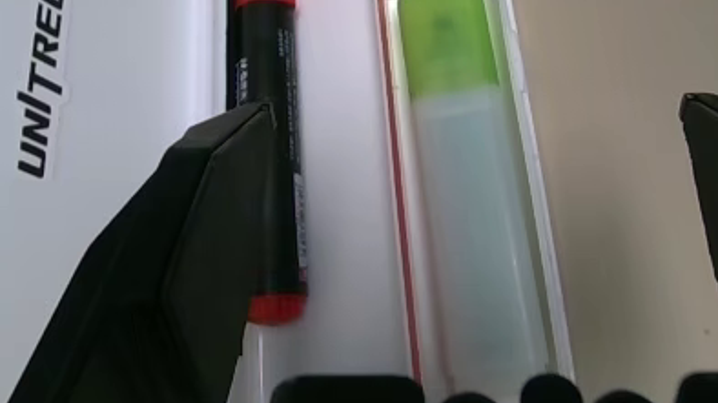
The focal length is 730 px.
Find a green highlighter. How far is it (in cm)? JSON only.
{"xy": [461, 117], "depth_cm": 21.0}
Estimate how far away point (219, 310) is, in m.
0.095
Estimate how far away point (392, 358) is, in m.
0.187
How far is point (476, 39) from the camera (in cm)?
21.8
